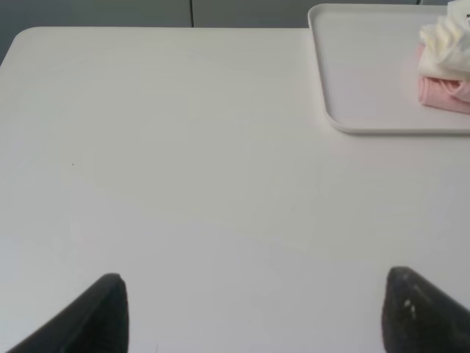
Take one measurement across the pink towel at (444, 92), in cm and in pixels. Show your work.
True size ≈ 3.3 cm
Edges: (442, 108), (446, 80)
Apparent size = √((446 - 442)² + (108 - 80)²) = 28 px
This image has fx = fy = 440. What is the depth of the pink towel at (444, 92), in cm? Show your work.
Depth = focal length · true size / apparent size = 440 · 3.3 / 28 = 51.9 cm
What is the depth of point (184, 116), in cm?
54.3
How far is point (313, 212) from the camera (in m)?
0.46
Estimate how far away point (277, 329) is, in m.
0.38
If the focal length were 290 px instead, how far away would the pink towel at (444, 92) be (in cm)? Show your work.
Depth = focal length · true size / apparent size = 290 · 3.3 / 28 = 34.2 cm
